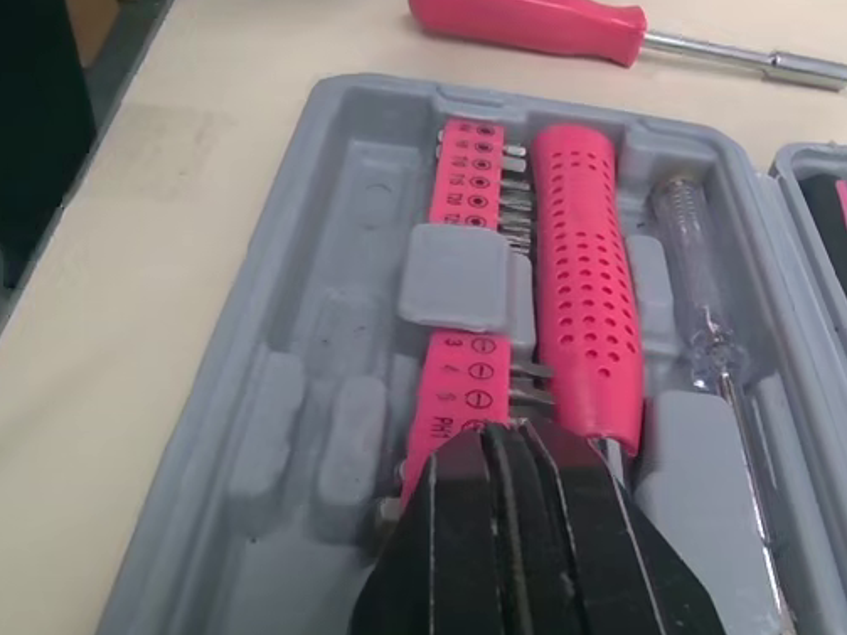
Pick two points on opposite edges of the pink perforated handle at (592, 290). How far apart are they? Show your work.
Actual size ≈ 2.1 cm
Edge pixels: (539, 297), (632, 285)
Size in the image = √((632 - 539)² + (297 - 285)²) = 94 px
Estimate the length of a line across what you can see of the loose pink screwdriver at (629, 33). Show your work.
Actual size ≈ 2.0 cm
Edge pixels: (624, 64), (634, 7)
Size in the image = √((634 - 624)² + (64 - 7)²) = 58 px
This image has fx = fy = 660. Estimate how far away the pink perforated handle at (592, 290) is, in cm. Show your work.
Distance = focal length · actual size / size in the image = 660 · 2.1 / 94 = 14.7 cm
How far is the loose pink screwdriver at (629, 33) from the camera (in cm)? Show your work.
Distance = focal length · actual size / size in the image = 660 · 2.0 / 58 = 22.8 cm
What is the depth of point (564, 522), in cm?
6.7
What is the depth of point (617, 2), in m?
0.28
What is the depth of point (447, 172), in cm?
16.4
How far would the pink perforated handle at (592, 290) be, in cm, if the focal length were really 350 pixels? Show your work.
Distance = focal length · actual size / size in the image = 350 · 2.1 / 94 = 7.8 cm
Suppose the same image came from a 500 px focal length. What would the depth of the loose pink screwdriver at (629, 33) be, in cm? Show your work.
Distance = focal length · actual size / size in the image = 500 · 2.0 / 58 = 17.2 cm
